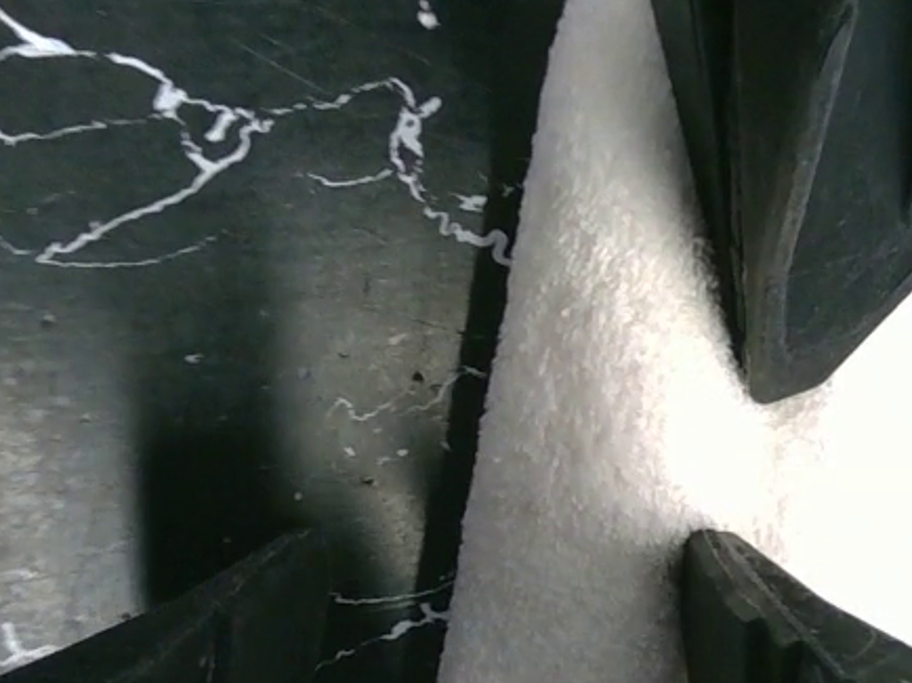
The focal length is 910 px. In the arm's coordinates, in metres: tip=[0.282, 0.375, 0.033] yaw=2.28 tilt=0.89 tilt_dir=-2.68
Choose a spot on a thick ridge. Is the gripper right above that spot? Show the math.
Thick ridge: at (585, 454)
Going straight down, the gripper lands at: (501, 547)
Gap right in the picture ≈ 0.009 m
Gap up in the picture ≈ 0.016 m
Picture right, in the arm's axes = (cos(yaw), sin(yaw)) = (cos(2.28), sin(2.28)) = (-0.651, 0.759)
Picture up, in the arm's axes = (-sin(yaw), cos(yaw)) = (-0.759, -0.651)
Move = gap right × picture right + gap up × picture up = 0.009 × (-0.651, 0.759) + 0.016 × (-0.759, -0.651) = (-0.018, -0.004) m
New position = tip + move = (0.282, 0.375) + (-0.018, -0.004) = (0.264, 0.371) m
Length of the move = √((-0.018)² + (-0.004)²) = 0.018 m
Lined up (within 0.02 m)? 0.018 < 0.02, so yes
